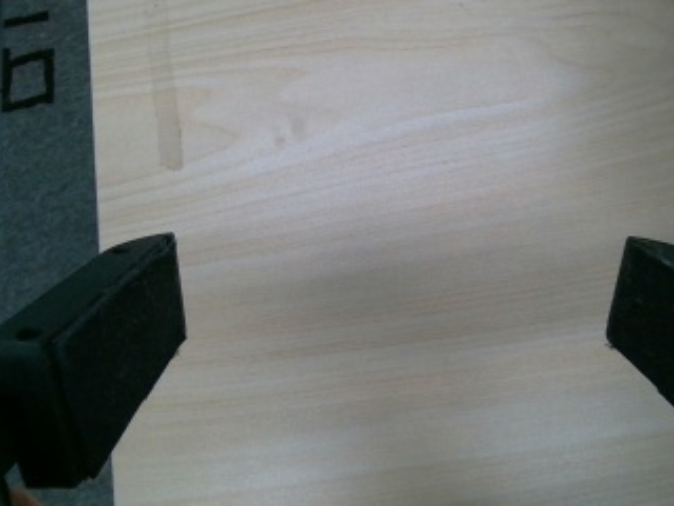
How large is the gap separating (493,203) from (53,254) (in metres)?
0.86

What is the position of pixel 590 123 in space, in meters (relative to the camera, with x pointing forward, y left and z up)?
(0.165, -0.095, 0.049)

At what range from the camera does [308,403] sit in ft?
0.53

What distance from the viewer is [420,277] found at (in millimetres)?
164

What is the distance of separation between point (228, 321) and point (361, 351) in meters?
0.05

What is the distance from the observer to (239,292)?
0.567ft

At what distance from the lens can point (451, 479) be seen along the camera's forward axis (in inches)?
5.97

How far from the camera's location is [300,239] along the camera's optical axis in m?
0.17

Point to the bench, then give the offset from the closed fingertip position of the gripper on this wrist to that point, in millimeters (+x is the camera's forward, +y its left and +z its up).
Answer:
[392,159], offset (63, -5, 38)

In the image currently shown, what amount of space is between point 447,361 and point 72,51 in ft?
3.27

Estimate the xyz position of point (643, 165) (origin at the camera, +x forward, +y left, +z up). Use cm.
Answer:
(16.0, -11.2, 3.2)

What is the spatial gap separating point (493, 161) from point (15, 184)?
0.95 meters

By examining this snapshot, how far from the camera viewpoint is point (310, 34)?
18.7 cm

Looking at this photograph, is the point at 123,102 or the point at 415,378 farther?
the point at 123,102

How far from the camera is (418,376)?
159 mm

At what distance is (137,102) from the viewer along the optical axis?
0.19 m
